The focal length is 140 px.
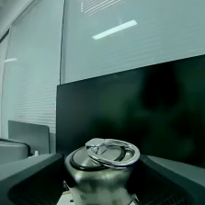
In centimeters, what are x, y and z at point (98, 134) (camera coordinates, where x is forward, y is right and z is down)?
(48.0, -1.3, 11.2)

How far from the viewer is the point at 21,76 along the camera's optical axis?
121.2 centimetres

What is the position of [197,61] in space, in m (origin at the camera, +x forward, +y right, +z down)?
(0.321, 0.257, -0.105)

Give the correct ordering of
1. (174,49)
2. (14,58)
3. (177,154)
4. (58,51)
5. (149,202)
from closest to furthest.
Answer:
1. (149,202)
2. (177,154)
3. (174,49)
4. (58,51)
5. (14,58)

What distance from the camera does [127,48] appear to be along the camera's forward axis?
23.73 inches

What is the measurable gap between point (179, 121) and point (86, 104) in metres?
0.320

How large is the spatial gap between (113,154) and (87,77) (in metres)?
0.672

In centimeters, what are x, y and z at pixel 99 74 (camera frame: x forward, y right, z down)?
(68.7, -1.4, -13.9)

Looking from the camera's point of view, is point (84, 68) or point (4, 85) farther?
point (4, 85)

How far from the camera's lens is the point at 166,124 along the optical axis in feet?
1.186

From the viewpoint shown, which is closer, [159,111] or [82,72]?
[159,111]

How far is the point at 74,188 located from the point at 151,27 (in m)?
0.633

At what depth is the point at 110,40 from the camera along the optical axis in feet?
2.151

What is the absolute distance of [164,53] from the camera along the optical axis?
506 millimetres

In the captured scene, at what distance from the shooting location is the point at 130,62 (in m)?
0.592

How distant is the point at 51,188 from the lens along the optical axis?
77mm

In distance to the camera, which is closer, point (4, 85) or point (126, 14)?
point (126, 14)

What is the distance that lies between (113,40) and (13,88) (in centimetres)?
121.8

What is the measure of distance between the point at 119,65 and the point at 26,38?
119.0 centimetres

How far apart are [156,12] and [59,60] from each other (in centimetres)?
65.4

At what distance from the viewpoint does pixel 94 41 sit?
71.8cm

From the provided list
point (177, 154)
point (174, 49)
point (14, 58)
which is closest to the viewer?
point (177, 154)

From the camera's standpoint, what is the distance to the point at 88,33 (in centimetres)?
74.5
